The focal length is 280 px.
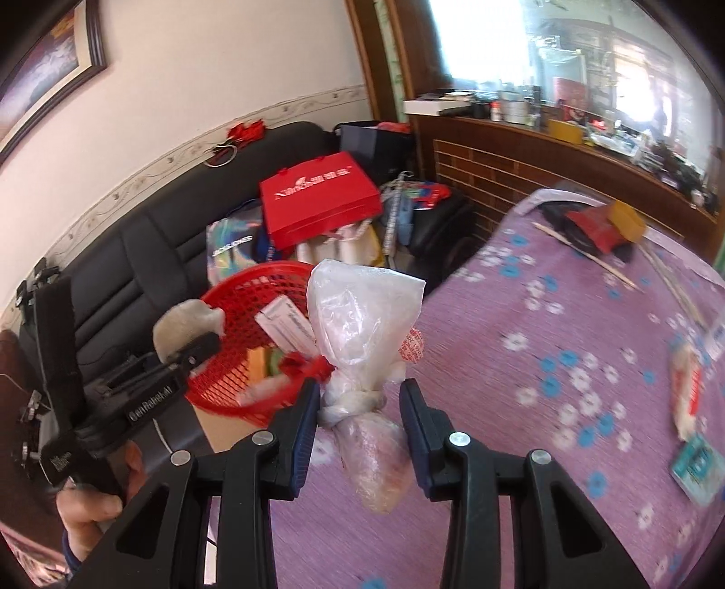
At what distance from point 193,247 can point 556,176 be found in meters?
1.251

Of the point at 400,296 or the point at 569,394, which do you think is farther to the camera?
the point at 569,394

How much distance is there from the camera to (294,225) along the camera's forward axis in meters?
0.773

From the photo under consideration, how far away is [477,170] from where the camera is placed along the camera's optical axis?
844 millimetres

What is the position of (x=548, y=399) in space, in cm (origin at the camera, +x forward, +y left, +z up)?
(19.6, -16.9, -7.6)

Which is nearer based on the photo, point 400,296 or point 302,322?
point 400,296

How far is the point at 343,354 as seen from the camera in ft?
0.358

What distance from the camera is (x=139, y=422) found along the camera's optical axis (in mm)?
112

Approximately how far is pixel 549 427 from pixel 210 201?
114.7 cm

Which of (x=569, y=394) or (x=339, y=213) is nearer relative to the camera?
(x=569, y=394)

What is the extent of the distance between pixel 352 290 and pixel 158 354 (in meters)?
0.185

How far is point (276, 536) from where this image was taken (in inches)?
6.17

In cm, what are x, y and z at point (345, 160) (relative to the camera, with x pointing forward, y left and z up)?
(89.1, 4.4, 55.0)

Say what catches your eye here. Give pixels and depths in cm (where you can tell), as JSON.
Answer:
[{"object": "basket", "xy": [236, 363], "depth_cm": 36.8}, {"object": "knotted clear plastic bag", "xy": [363, 317]}, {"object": "purple floral tablecloth", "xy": [567, 317], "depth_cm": 24.6}]

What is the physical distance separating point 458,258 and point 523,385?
0.870 m

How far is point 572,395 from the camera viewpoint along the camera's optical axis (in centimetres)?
19.1

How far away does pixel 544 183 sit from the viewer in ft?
2.081

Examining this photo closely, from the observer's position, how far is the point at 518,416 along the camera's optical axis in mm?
196
